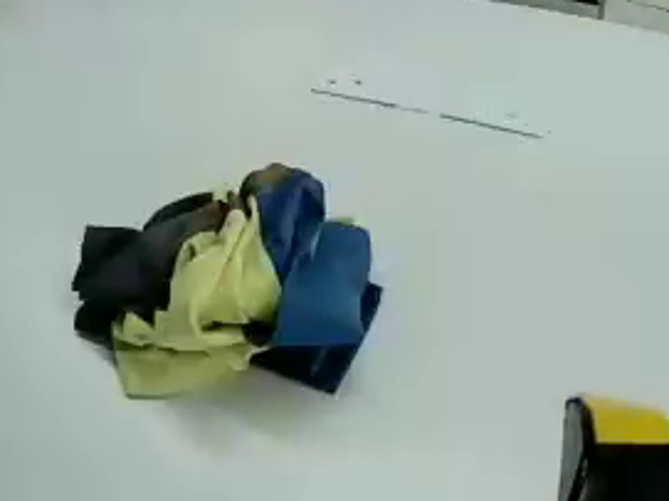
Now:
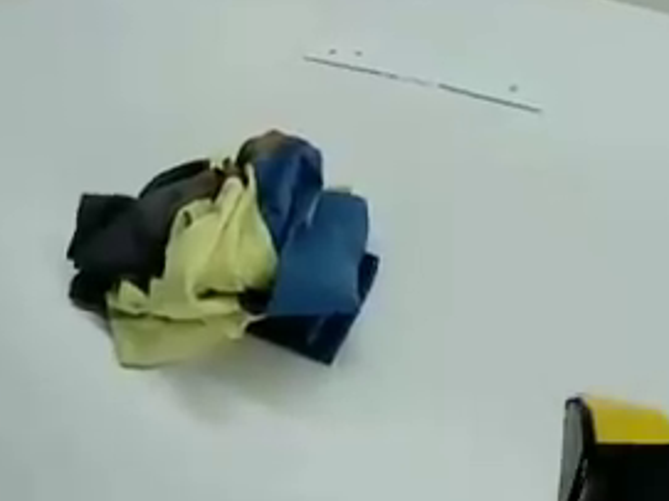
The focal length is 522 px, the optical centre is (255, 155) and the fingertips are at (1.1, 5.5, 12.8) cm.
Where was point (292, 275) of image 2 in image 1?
[295, 306]
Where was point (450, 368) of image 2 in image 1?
[454, 395]
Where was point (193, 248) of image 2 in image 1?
[198, 280]
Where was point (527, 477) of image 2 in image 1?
[528, 491]
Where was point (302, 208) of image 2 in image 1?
[305, 239]
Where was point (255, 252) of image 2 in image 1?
[259, 284]
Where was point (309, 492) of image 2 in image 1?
out of view
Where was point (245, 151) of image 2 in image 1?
[248, 184]
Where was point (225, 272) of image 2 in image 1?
[230, 304]
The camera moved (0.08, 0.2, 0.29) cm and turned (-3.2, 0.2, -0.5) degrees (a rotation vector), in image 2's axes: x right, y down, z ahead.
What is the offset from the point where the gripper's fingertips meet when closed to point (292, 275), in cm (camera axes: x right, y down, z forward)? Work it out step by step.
In image 1: (295, 306)
Lens distortion: small
Corrected for the turn = (295, 306) rotated by (3.2, -0.2, 0.5) degrees = (291, 275)
Disparity in x = 291 - 292 = -1 px, too small to triangulate
Depth by eye ≈ 25.8 cm
Right of the camera ≈ 1.8 cm
Down from the camera ≈ 6.1 cm
Offset = (right, down, depth) - fingertips = (1.8, 6.1, 25.8) - (1.1, 5.5, 12.8) = (0.7, 0.6, 13.0) cm
Would the fingertips close on that exact spot? no
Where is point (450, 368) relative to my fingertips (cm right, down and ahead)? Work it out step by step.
In image 1: (454, 395)
Lens distortion: too large to triangulate
Depth by eye ≈ 25.9 cm
Right of the camera ≈ 10.8 cm
Down from the camera ≈ 11.9 cm
Offset = (right, down, depth) - fingertips = (10.8, 11.9, 25.9) - (1.1, 5.5, 12.8) = (9.7, 6.4, 13.1) cm
Would the fingertips close on that exact spot? no
